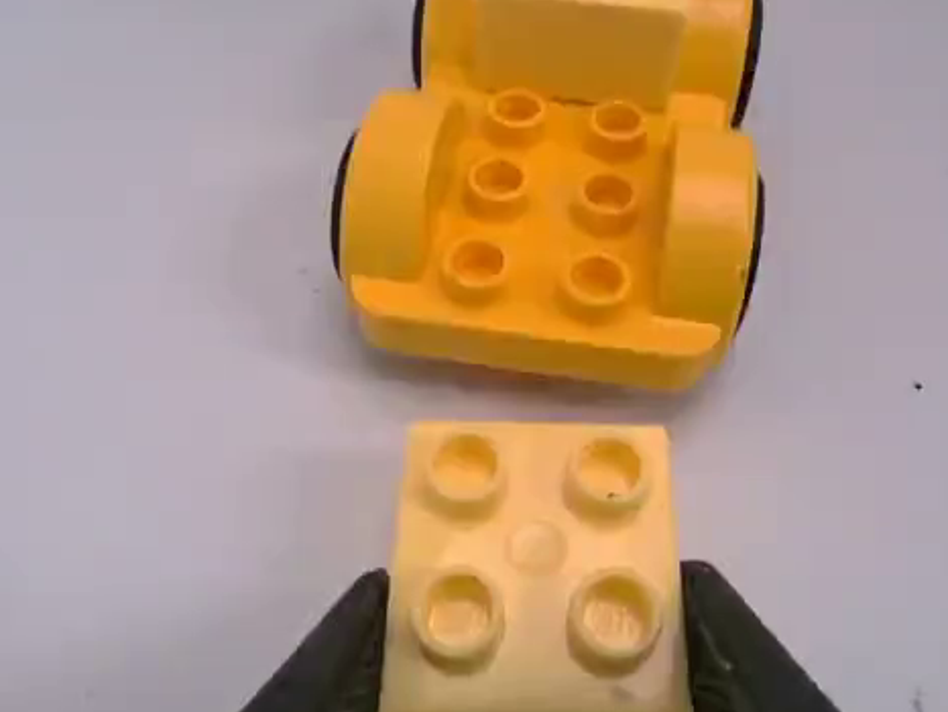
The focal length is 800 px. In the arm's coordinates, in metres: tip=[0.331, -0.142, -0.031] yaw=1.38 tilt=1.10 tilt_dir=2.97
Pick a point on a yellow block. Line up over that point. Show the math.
Yellow block: pixel (538, 672)
Going straight down, the gripper lands at: (538, 611)
Gap right in the picture ≈ 0.001 m
Gap up in the picture ≈ -0.010 m
Picture right, in the arm's axes = (cos(yaw), sin(yaw)) = (cos(1.38), sin(1.38)) = (0.190, 0.982)
Picture up, in the arm's axes = (-sin(yaw), cos(yaw)) = (-0.982, 0.190)
Move = gap right × picture right + gap up × picture up = 0.001 × (0.190, 0.982) + (-0.010) × (-0.982, 0.190) = (0.010, -0.001) m
Goal = tip + move = (0.331, -0.142) + (0.010, -0.001) = (0.341, -0.143) m
Distance to move = √(0.010² + (-0.001)²) = 0.010 m
Already lined up (within 0.02 m)? 0.010 < 0.02, so yes
